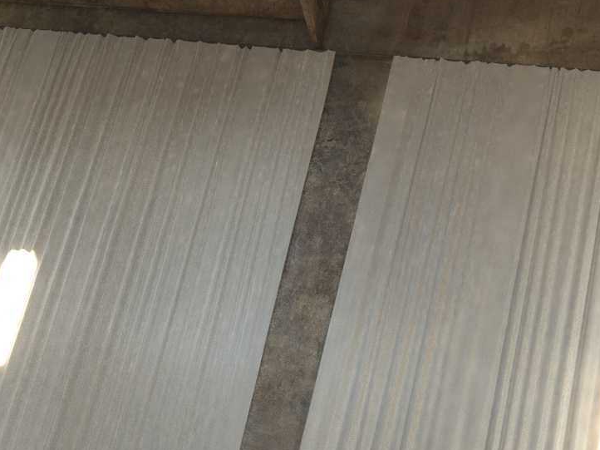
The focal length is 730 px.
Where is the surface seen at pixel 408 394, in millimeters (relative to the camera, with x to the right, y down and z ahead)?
(1546, 2391, 10147)

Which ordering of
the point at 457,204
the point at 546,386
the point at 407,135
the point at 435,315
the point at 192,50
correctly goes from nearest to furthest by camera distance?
the point at 546,386, the point at 435,315, the point at 457,204, the point at 407,135, the point at 192,50

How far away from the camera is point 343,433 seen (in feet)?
33.1

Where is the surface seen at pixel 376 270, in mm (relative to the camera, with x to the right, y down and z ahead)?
(1153, 689, 11107)

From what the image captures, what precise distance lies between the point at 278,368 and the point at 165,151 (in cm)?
426

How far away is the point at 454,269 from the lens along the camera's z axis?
10780mm

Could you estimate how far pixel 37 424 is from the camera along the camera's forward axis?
1111 centimetres

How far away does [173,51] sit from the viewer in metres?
13.5

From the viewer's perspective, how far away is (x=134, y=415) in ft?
35.7

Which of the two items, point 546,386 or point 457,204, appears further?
point 457,204

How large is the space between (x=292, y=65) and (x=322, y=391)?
222 inches

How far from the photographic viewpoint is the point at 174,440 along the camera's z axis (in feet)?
34.5

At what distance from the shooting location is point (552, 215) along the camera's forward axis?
10860mm

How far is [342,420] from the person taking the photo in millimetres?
10226

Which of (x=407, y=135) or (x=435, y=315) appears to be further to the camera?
(x=407, y=135)

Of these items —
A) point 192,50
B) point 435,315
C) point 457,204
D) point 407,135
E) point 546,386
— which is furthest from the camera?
point 192,50

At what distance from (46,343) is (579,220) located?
8.41 meters

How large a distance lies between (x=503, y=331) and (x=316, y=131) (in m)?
4.47

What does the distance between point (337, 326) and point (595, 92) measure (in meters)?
5.29

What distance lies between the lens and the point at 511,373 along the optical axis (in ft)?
32.8

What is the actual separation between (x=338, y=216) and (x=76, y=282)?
4398 mm

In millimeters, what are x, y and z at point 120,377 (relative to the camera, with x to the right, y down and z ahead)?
(-2778, 2334, 11143)

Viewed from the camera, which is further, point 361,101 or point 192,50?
point 192,50
